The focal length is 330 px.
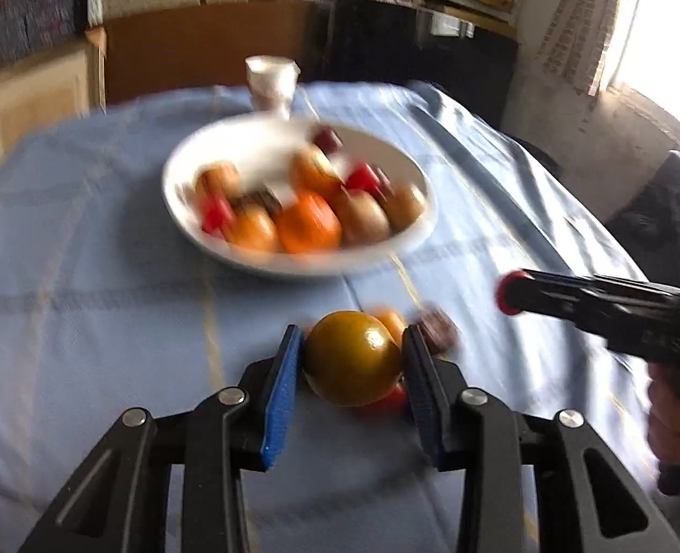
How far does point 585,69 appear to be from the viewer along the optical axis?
890mm

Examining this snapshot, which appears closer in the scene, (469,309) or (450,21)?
(469,309)

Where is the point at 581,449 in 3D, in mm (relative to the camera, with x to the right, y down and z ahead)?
(56, 42, 55)

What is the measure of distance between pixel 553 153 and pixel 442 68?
2.266 feet

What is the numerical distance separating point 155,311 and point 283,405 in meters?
0.172

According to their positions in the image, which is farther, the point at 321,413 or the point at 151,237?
the point at 151,237

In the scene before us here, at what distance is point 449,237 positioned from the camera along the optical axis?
1.052 ft

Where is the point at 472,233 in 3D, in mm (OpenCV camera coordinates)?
(142, -45, 333)

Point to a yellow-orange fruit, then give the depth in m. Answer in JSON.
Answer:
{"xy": [350, 358], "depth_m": 0.112}

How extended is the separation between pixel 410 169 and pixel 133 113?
18.06 inches

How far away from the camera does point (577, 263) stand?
325 millimetres

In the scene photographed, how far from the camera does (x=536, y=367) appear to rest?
0.754ft

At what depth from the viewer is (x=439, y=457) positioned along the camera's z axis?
69mm

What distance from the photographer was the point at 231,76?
104.2 cm

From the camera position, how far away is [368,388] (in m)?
0.114

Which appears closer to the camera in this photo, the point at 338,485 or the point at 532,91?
the point at 338,485

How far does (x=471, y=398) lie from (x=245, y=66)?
132.2cm

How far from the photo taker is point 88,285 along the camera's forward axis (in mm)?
216
